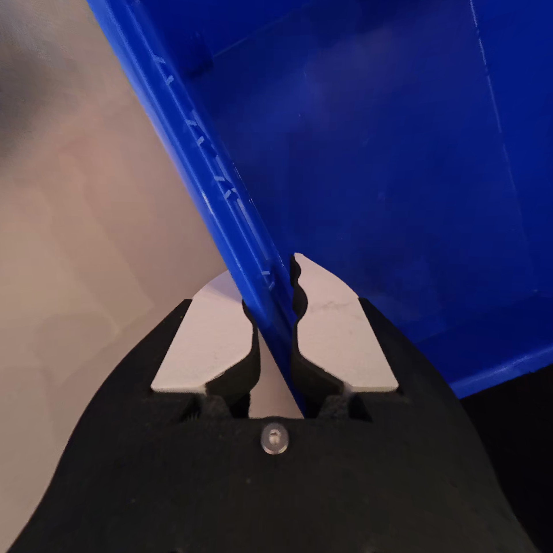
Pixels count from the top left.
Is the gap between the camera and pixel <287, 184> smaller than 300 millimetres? yes
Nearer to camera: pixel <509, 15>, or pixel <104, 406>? pixel <104, 406>
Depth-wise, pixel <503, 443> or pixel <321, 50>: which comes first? pixel <321, 50>
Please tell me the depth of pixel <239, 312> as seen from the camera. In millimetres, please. about 87 millimetres
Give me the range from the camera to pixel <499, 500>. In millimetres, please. about 44 millimetres
